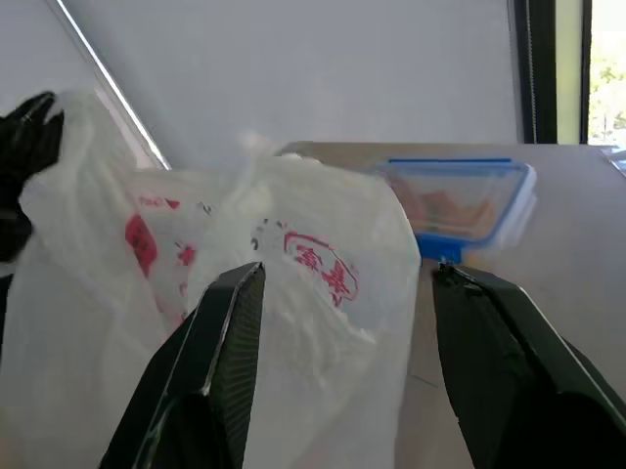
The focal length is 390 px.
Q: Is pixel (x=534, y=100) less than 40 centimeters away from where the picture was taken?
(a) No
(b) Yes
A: a
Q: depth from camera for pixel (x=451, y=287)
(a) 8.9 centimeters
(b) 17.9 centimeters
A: a
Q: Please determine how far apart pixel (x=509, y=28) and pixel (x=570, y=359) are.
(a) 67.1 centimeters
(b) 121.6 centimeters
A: a
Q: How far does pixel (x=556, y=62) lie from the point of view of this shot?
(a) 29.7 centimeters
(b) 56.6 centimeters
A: b
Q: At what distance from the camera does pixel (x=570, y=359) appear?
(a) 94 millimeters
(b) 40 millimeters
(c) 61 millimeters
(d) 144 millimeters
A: c
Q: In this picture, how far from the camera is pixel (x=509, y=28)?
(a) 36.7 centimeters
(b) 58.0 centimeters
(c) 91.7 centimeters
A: b
